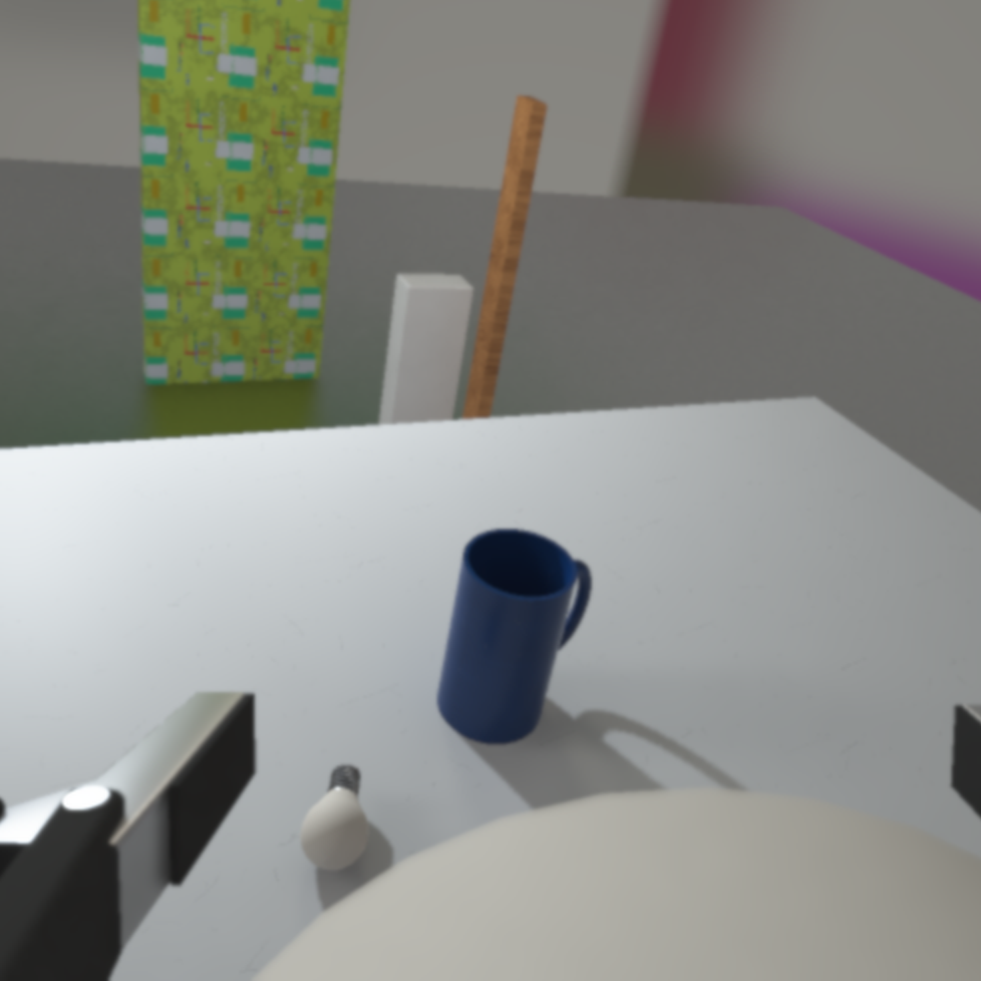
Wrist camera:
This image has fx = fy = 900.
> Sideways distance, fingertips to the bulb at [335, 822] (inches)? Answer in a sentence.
The left/right displacement of the bulb at [335, 822] relative to the tool tip is 4.4 inches to the left.
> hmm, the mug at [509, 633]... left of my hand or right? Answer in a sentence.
From the hand's current position, the mug at [509, 633] is to the left.
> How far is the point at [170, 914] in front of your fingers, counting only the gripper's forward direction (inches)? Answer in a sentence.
Along the tool axis, the point at [170, 914] sits beyond the tool tip by 10.7 inches.
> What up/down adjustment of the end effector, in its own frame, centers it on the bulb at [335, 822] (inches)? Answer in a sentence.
For the arm to point straight at the bulb at [335, 822], its up/down shift in the gripper's own frame is 7.0 inches down.
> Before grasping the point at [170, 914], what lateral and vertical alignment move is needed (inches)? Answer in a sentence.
To center the point at [170, 914] on the tool axis, the gripper moves 7.3 inches to the left and 8.3 inches down.
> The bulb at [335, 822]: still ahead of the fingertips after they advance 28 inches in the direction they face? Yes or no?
No.
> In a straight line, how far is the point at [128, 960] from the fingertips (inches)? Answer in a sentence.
Right now, the point at [128, 960] is 15.2 inches from the gripper tips.
